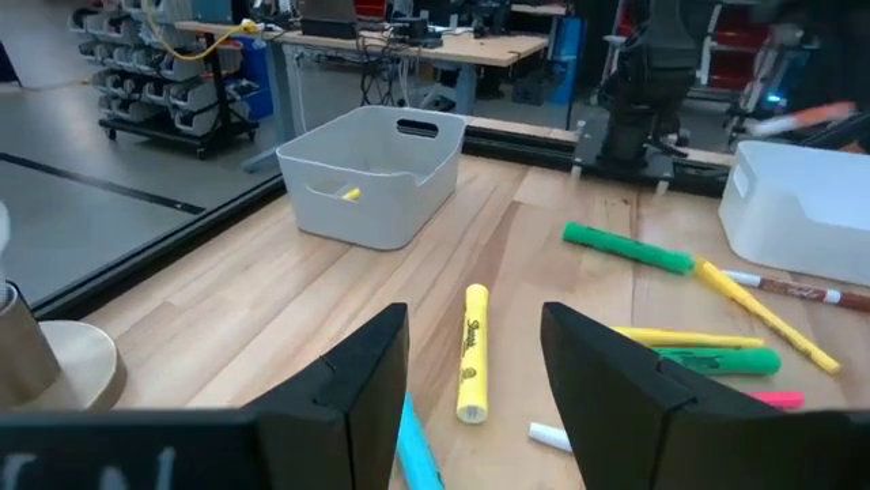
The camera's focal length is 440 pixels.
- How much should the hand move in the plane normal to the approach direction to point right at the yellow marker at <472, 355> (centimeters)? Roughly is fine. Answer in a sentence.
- Move 1 centimetre to the right and 11 centimetres down.
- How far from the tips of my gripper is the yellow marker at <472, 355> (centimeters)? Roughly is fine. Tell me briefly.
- 19 centimetres.
